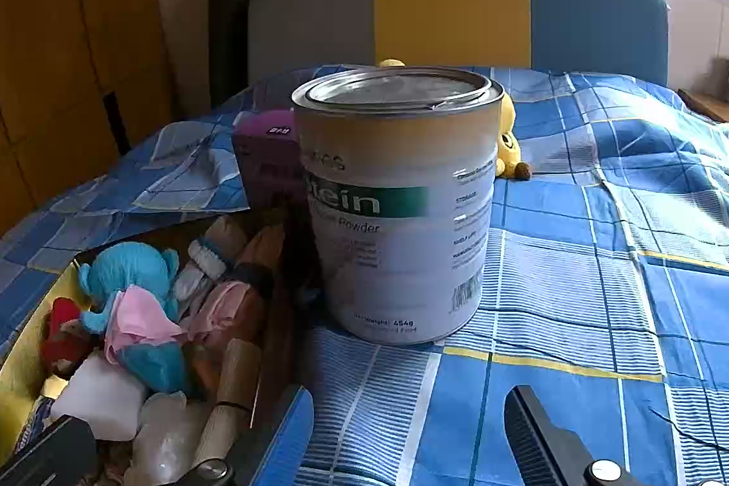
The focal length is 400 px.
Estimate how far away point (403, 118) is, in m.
0.173
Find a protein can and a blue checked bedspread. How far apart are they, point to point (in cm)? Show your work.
Protein can: at (396, 145), depth ≈ 18.1 cm
Blue checked bedspread: at (675, 317), depth ≈ 28.1 cm
Offset across the image ≈ 25.1 cm
Depth offset = 28.1 - 18.1 = 10.0 cm
Total distance = sqrt(offset across the image^2 + depth offset^2) = sqrt(25.1^2 + 10.0^2) = 27.0 cm
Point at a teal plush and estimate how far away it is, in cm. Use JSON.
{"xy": [125, 264], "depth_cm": 24.6}
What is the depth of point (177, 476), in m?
0.161
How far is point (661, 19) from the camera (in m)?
0.663
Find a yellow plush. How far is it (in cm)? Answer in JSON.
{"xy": [507, 162], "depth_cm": 46.1}
